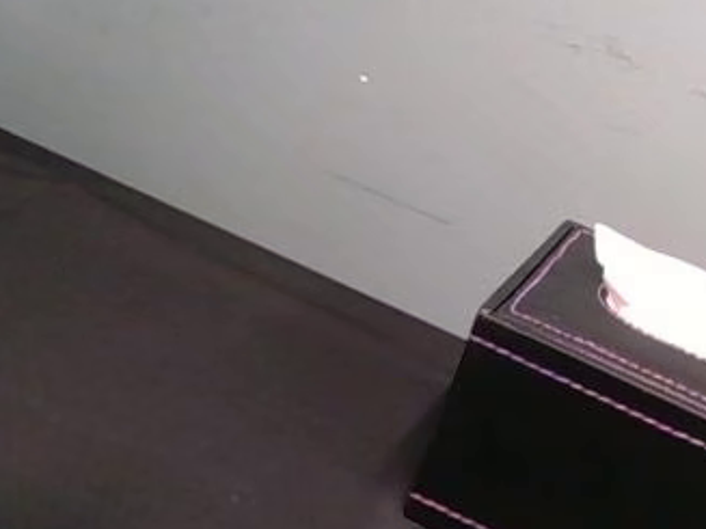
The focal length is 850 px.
### What depth does the camera see point (648, 214) at?
Approx. 64.3 cm.

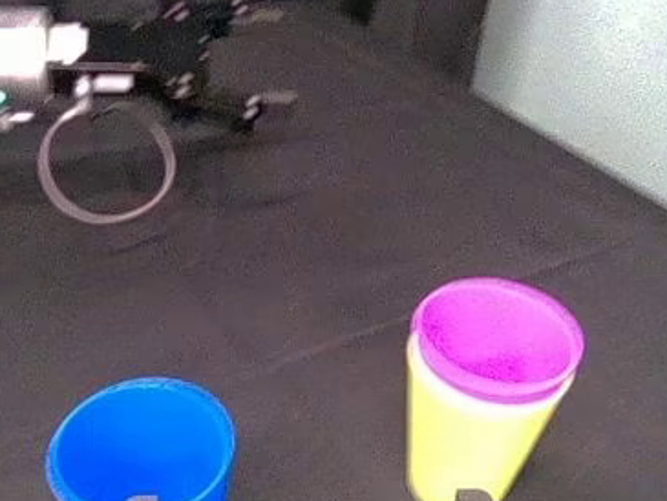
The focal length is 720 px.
### What depth does the camera see point (357, 494) at?
Approx. 33.2 cm.

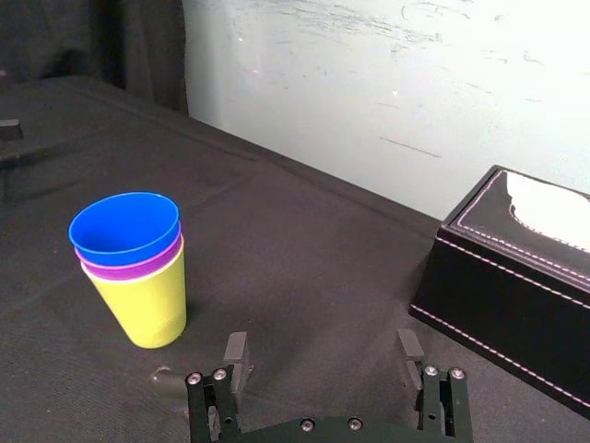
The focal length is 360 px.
### What depth does the camera see point (31, 415) at?
Approx. 23.0 cm.

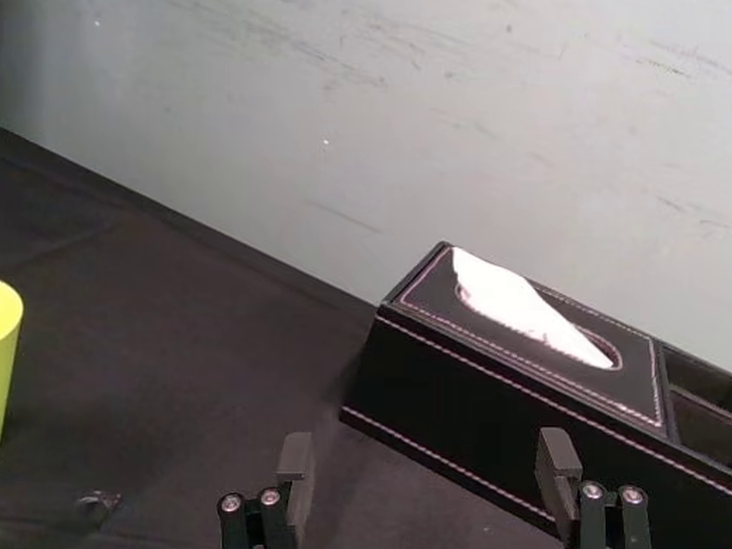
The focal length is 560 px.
### What depth does the camera see point (433, 70) at?
Approx. 65.5 cm.

